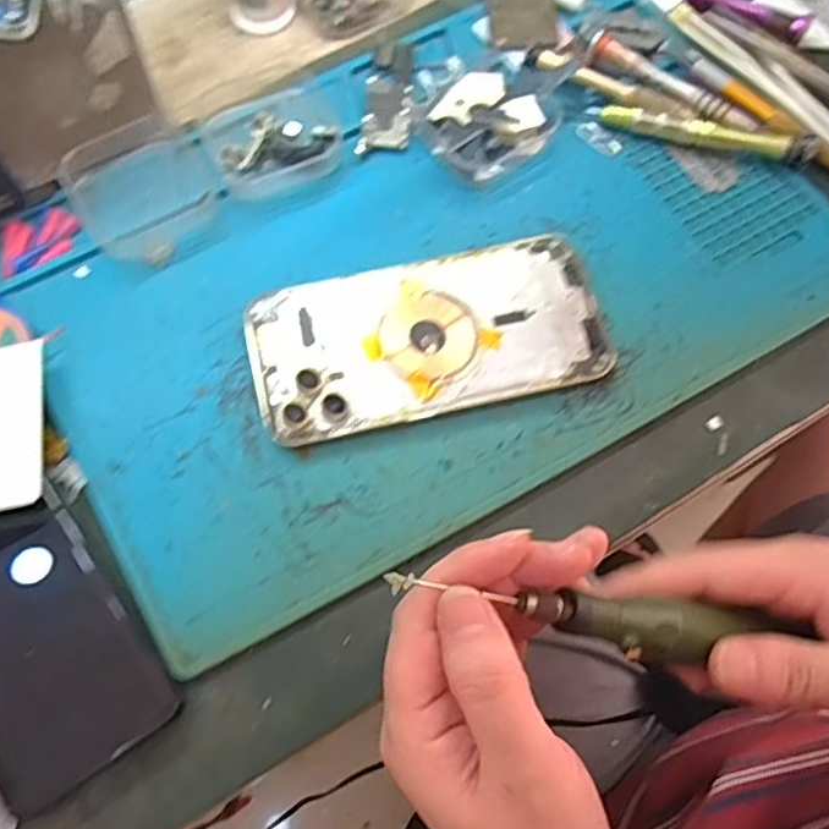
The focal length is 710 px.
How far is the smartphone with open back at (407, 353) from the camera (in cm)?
32.9
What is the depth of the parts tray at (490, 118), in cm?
35.9
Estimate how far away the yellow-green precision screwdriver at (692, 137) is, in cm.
35.6
